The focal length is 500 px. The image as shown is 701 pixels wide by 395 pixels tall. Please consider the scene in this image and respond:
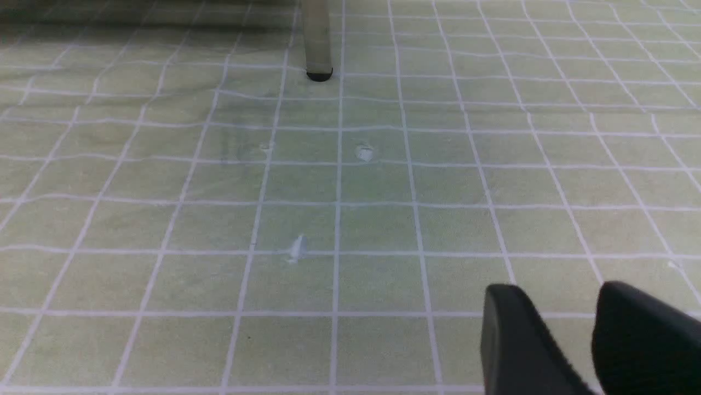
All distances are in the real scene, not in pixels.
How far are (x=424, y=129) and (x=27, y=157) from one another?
0.254 m

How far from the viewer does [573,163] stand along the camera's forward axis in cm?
31.5

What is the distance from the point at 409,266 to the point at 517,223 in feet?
0.231

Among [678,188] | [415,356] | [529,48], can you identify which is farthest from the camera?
[529,48]

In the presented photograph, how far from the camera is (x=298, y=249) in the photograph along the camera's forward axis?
256 mm

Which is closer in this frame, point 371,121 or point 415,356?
point 415,356

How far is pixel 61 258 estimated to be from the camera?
0.825ft

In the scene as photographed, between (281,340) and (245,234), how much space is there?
6.8cm

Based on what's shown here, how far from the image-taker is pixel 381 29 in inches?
17.67

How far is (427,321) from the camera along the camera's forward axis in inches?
8.95

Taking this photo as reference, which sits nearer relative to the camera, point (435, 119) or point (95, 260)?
point (95, 260)

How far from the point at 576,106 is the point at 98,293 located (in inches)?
13.05

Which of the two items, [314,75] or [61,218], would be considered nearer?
[61,218]

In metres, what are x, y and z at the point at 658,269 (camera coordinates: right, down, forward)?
(0.156, 0.035, 0.254)

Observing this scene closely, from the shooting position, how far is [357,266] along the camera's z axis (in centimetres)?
24.9

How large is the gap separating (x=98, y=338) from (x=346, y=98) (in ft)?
0.741

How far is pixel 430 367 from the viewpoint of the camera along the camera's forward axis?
211 mm

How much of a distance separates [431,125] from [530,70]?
11.9 centimetres

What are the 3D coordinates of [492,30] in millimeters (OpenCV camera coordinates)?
(128, -155, 454)

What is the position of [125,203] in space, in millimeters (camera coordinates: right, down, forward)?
(-126, 1, 279)

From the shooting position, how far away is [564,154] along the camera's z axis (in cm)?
32.2

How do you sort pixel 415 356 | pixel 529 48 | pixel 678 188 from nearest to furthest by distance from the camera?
1. pixel 415 356
2. pixel 678 188
3. pixel 529 48

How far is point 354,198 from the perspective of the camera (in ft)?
0.936
